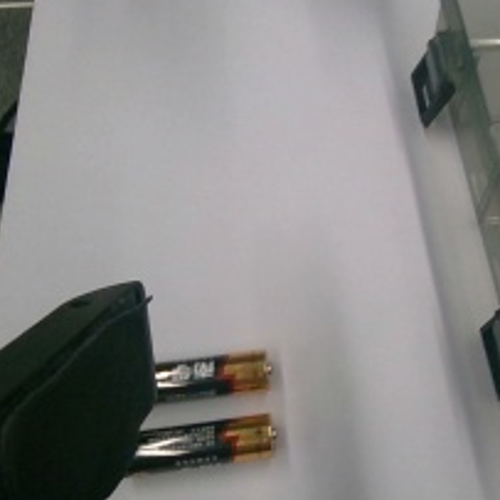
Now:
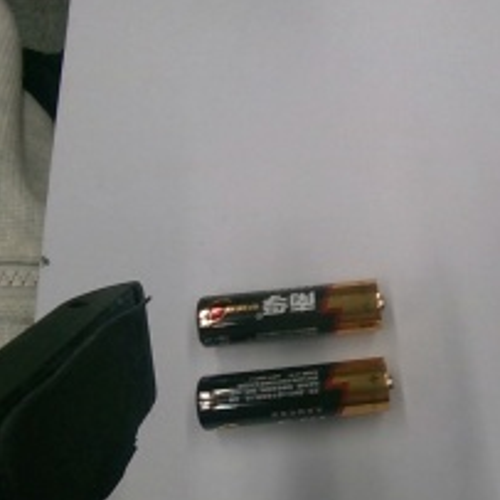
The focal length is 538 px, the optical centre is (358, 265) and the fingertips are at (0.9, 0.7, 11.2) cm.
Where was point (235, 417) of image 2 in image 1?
[146, 466]
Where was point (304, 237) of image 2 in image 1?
[209, 314]
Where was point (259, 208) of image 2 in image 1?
[173, 290]
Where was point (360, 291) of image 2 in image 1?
[251, 360]
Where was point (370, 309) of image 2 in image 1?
[259, 374]
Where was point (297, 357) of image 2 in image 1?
[198, 415]
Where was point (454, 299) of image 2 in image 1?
[333, 362]
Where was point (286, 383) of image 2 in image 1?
[188, 437]
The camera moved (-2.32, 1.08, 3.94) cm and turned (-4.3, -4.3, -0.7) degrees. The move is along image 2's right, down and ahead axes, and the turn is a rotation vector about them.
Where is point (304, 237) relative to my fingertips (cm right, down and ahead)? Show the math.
In image 1: (209, 314)
Lens distortion: small
Without the rotation = (209, 314) rotated by (4.3, 4.3, 0.7) degrees = (252, 271)
Shift in x = 252 - 304 = -52 px
Pixels from centre = 252 - 358 = -106 px
Depth = (focal length * move right - pixels from centre * move ahead) / shift = (538 * (-2.32) - (-106) * 3.94) / (-52) = (-1248.16 - (-417.64)) / (-52) = -830.52 / (-52) = 16.0 cm
Right of the camera = (x - centre x) * depth / focal length = (304 - 358) * 16.0 / 538 = -1.6 cm
Down from the camera = (y - centre y) * depth / focal length = (237 - 265) * 16.0 / 538 = -0.8 cm
From the fingertips = (right, down, depth) - fingertips = (-1.6, -0.8, 16.0) - (0.9, 0.7, 11.2) = (-2.5, -1.5, 4.8) cm
Between the fingers? no
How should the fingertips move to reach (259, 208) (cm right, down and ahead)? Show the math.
In image 1: (173, 290)
Lens distortion: small
Without the rotation = (173, 290) rotated by (4.3, 4.3, 0.7) degrees = (217, 248)
Shift in x = 217 - 259 = -42 px
Pixels from centre = 217 - 358 = -141 px
Depth = (focal length * move right - pixels from centre * move ahead) / shift = (538 * (-2.32) - (-141) * 3.94) / (-42) = (-1248.16 - (-555.54)) / (-42) = -692.62 / (-42) = 16.5 cm
Right of the camera = (x - centre x) * depth / focal length = (259 - 358) * 16.5 / 538 = -3.0 cm
Down from the camera = (y - centre y) * depth / focal length = (208 - 265) * 16.5 / 538 = -1.7 cm
From the fingertips = (right, down, depth) - fingertips = (-3.0, -1.7, 16.5) - (0.9, 0.7, 11.2) = (-3.9, -2.4, 5.3) cm
Between the fingers? no
